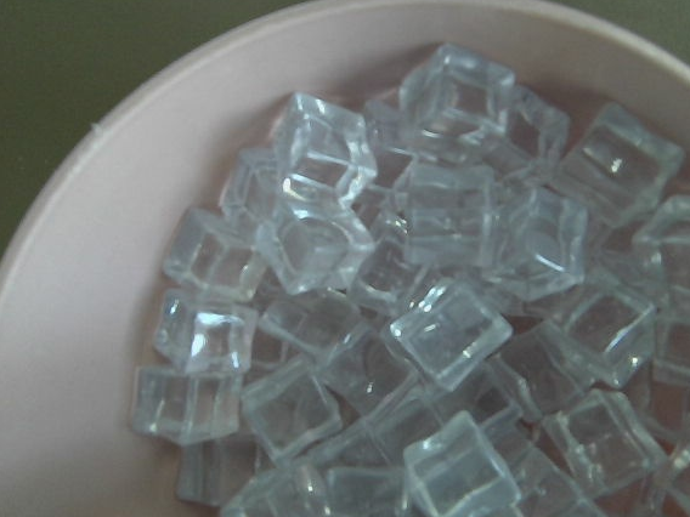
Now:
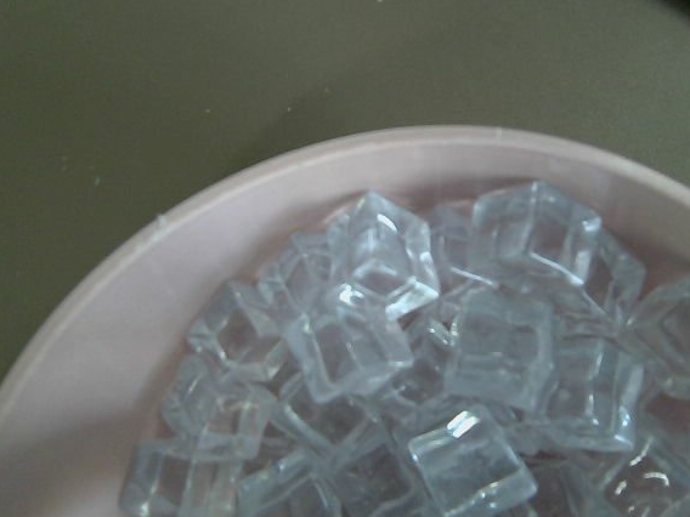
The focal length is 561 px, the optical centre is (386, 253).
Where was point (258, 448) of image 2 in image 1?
[252, 361]
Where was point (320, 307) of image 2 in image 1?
[282, 217]
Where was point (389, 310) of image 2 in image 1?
[341, 201]
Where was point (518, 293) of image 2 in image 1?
[457, 163]
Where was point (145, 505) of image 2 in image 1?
[153, 425]
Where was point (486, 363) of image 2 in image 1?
[442, 234]
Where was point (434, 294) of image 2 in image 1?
[379, 179]
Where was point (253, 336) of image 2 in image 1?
[224, 258]
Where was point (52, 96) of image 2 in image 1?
[0, 95]
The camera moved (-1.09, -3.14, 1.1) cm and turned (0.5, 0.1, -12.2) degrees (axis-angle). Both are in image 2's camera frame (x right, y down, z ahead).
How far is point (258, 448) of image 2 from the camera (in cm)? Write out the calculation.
Match in image 1: (252, 361)
Lens distortion: small
Corrected for the turn = (252, 361) rotated by (-0.5, -0.1, 12.2) degrees = (230, 335)
Disparity in y = 335 − 448 = -113 px
Pixels from centre = 335 − 253 = 82 px
Depth = (focal length × move down − pixels from centre × move ahead) / disparity = (561 × (-3.14) − 82 × 1.1) / (-113) = (-1761.54 − 90.2) / (-113) = -1851.74 / (-113) = 16.4 cm
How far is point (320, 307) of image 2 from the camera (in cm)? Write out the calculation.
Match in image 1: (282, 217)
Lens distortion: small
Corrected for the turn = (282, 217) rotated by (-0.5, -0.1, 12.2) degrees = (291, 201)
Disparity in y = 201 − 307 = -106 px
Pixels from centre = 201 − 253 = -52 px
Depth = (focal length × move down − pixels from centre × move ahead) / disparity = (561 × (-3.14) − (-52) × 1.1) / (-106) = (-1761.54 − (-57.2)) / (-106) = -1704.34 / (-106) = 16.1 cm
